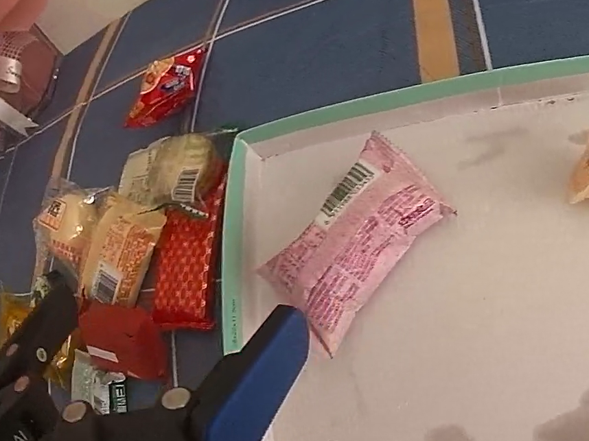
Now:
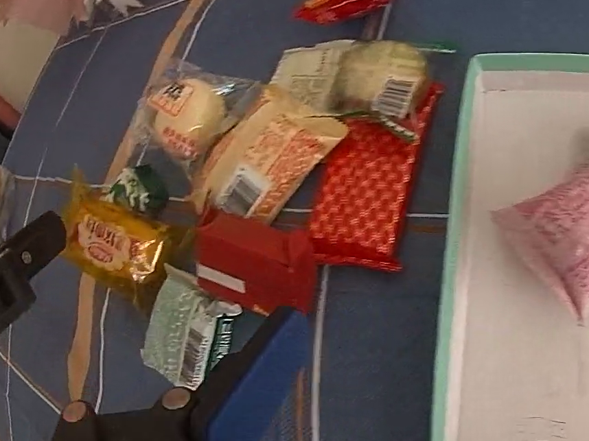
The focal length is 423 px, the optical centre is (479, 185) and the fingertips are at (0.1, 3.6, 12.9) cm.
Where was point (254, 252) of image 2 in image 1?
[114, 330]
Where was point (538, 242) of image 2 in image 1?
[284, 291]
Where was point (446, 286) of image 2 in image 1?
[229, 339]
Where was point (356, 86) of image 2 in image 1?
[162, 181]
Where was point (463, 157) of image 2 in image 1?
[230, 229]
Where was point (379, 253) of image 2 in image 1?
[196, 316]
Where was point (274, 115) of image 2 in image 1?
[114, 218]
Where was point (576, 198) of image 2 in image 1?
[298, 249]
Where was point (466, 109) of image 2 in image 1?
[231, 186]
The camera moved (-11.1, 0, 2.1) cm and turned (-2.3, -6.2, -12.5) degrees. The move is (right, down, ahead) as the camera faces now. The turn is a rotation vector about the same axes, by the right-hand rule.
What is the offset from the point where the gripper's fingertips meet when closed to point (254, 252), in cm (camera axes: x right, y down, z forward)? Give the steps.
In image 1: (114, 330)
Lens distortion: too large to triangulate
Depth by eye ≈ 17.8 cm
Right of the camera ≈ -10.7 cm
Down from the camera ≈ 3.1 cm
Offset = (right, down, depth) - fingertips = (-10.7, 3.1, 17.8) - (0.1, 3.6, 12.9) = (-10.8, -0.5, 4.9) cm
Between the fingers? no
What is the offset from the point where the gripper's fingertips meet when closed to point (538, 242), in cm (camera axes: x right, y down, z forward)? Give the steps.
In image 1: (284, 291)
Lens distortion: too large to triangulate
Depth by eye ≈ 18.2 cm
Right of the camera = (x - centre x) × depth / focal length = (538 - 479) × 18.2 / 423 = 2.5 cm
Down from the camera = (y - centre y) × depth / focal length = (242 - 185) × 18.2 / 423 = 2.5 cm
Offset = (right, down, depth) - fingertips = (2.5, 2.5, 18.2) - (0.1, 3.6, 12.9) = (2.4, -1.1, 5.3) cm
Between the fingers? no
